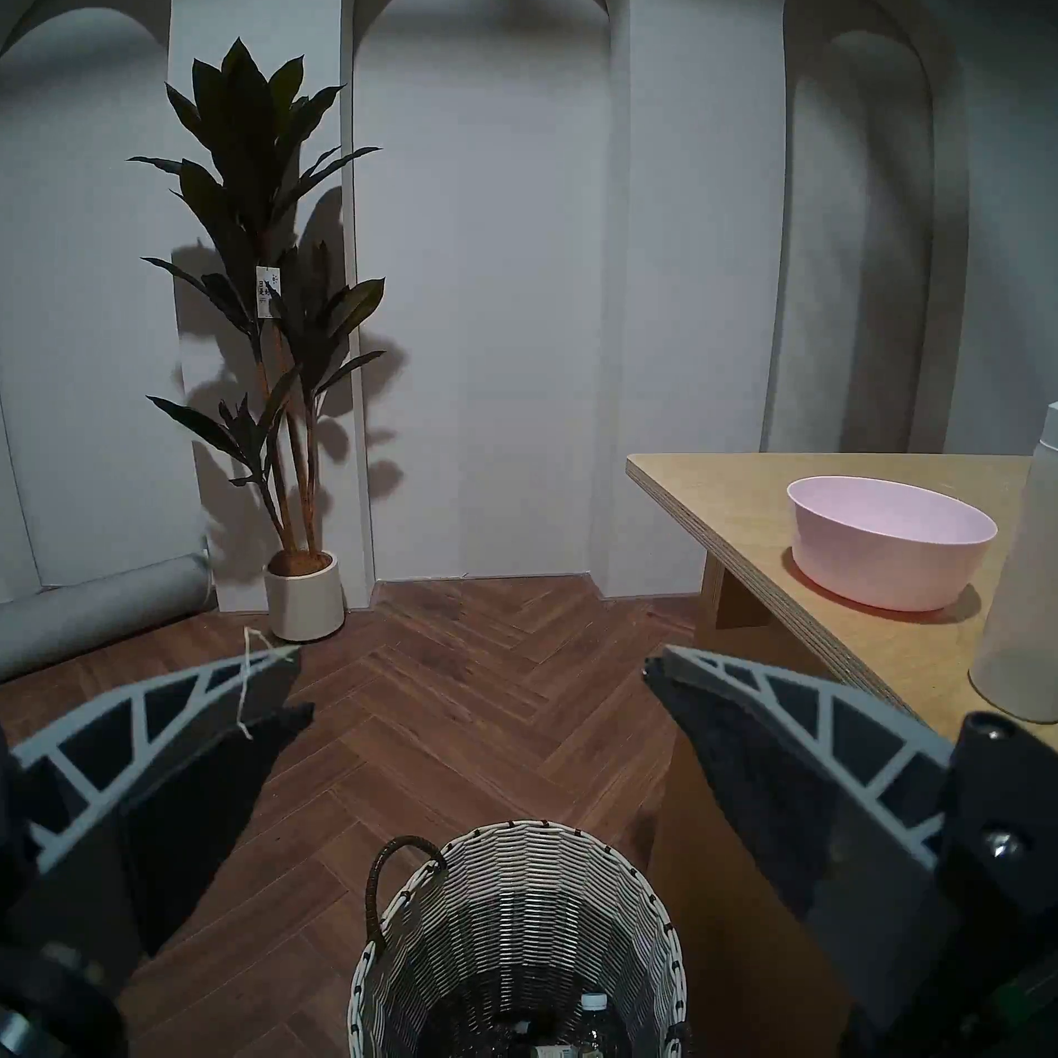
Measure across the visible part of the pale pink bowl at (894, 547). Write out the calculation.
Physical span ≈ 9.6 cm
Edge pixels: (796, 524), (978, 564)
Span in pixels = √((978 − 796)² + (564 − 524)²) = 186 px
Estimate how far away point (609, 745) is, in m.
1.166
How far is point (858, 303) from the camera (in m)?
1.797
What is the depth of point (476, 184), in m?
1.587
